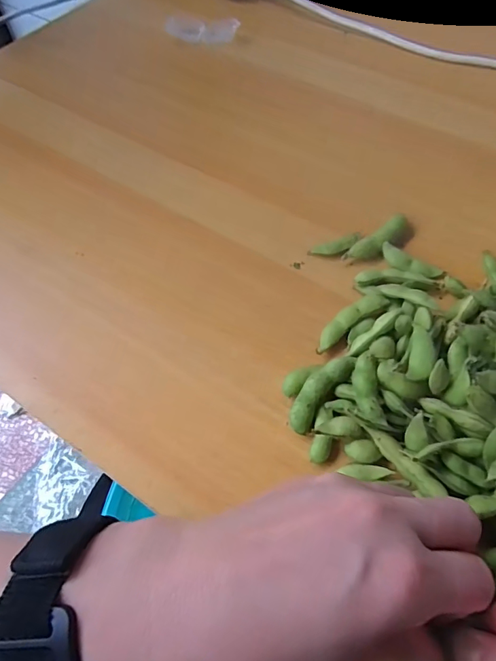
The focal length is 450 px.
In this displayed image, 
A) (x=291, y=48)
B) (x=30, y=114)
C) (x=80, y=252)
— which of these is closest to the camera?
(x=80, y=252)

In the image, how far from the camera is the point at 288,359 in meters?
0.282

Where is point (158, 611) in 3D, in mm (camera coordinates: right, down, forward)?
(-29, 93, 149)

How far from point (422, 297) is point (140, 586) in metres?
0.211

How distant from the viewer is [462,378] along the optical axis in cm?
23.5

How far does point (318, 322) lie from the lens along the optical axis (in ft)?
0.969

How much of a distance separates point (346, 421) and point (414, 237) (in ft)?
0.521

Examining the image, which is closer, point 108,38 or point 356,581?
point 356,581

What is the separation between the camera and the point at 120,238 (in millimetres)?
336

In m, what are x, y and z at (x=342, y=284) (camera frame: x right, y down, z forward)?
(0.065, -0.032, 0.308)

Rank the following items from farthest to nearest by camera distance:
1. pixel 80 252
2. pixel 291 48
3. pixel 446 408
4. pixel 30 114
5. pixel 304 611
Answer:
pixel 291 48, pixel 30 114, pixel 80 252, pixel 446 408, pixel 304 611

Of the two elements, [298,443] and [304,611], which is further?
[298,443]

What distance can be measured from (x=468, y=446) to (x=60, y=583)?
0.188 meters

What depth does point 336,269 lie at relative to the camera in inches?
12.44

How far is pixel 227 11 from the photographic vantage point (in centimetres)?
50.3

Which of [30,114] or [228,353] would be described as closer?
[228,353]

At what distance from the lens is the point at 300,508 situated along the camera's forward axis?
0.557 ft

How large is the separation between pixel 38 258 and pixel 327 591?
0.282 meters

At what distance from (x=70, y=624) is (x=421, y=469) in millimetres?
164

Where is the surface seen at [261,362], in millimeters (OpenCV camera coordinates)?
(8, 20, 282)

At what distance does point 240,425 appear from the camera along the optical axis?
25.7 centimetres

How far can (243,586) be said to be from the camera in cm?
15.1

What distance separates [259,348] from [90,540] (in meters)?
0.150
